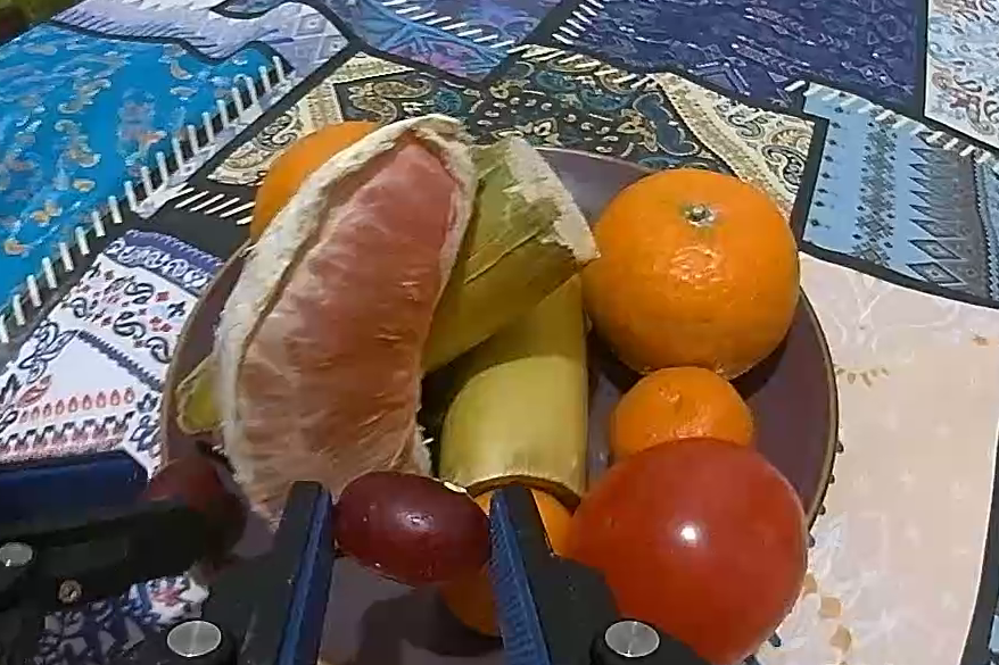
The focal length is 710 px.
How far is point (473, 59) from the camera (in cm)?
34.5
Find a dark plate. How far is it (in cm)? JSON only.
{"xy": [389, 638], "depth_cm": 15.3}
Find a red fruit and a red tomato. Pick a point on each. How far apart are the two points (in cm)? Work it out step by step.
Red fruit: pixel (414, 530), depth ≈ 11.4 cm
Red tomato: pixel (693, 530), depth ≈ 11.4 cm
Offset in the image plane ≈ 5.0 cm
Depth offset = 11.4 − 11.4 = 0.0 cm
Total distance = √(offset in the image plane² + depth offset²) = √(5.0² + 0.0²) = 5.0 cm
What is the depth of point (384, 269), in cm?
13.8
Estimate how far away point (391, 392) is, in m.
0.151
